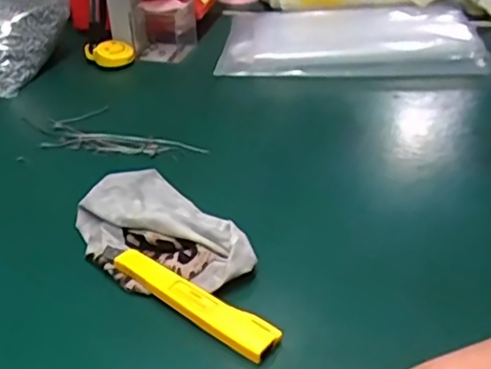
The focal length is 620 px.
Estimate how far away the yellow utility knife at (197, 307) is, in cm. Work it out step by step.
Opposite edges: (120, 251), (271, 349)
True size across the line of sight ~ 10.4 cm
Size in pixels = sqrt((271 - 120)**2 + (349 - 251)**2) = 180 px
Distance from the camera = focal length * true size / size in pixels = 620 * 10.4 / 180 = 35.8 cm
